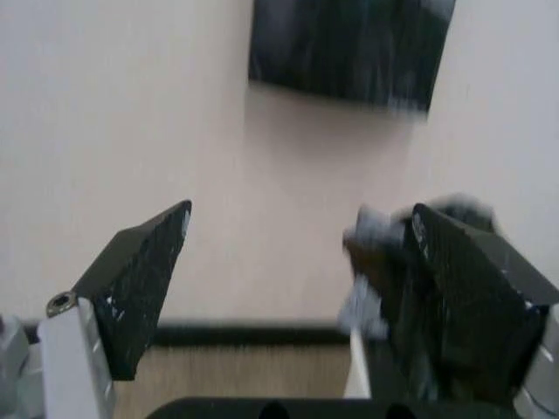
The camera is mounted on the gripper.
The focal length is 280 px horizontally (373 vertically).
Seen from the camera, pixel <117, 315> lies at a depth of 3.0 inches.
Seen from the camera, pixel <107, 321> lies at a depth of 2.8 inches.
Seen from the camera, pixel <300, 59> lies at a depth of 14.0 inches.
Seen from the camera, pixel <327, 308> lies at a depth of 23.6 inches.
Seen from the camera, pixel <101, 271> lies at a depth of 3.1 inches.
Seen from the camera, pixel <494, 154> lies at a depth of 20.8 inches.
